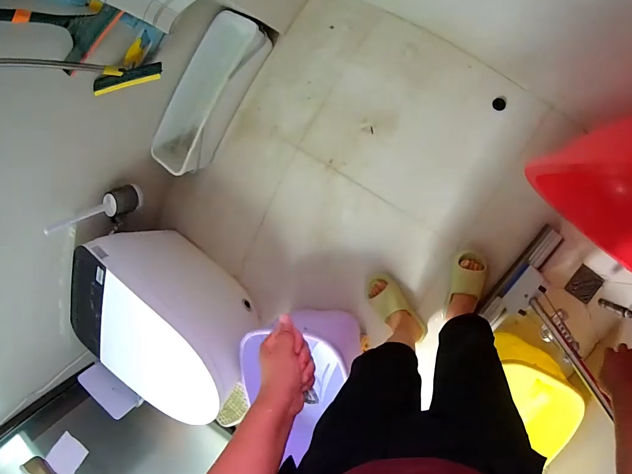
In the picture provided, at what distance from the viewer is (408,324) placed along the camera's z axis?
103.8cm

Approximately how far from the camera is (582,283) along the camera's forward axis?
91.8 cm

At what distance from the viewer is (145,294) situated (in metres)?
0.995

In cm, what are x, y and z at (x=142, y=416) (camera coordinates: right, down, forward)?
(-70.2, 61.8, 118.7)

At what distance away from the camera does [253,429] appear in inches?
14.83

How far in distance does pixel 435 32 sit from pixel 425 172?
441 mm

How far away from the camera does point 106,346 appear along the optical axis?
1.064 meters

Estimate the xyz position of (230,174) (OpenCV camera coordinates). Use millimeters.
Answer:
(-301, -212, 1258)

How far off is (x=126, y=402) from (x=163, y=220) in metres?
0.685

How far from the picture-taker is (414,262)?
1.090 metres

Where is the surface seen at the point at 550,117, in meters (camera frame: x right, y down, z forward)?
(0.653, -0.376, 0.900)

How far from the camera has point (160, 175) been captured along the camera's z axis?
1327mm

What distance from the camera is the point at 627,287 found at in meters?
0.833

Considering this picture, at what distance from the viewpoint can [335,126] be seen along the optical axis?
111.5 cm
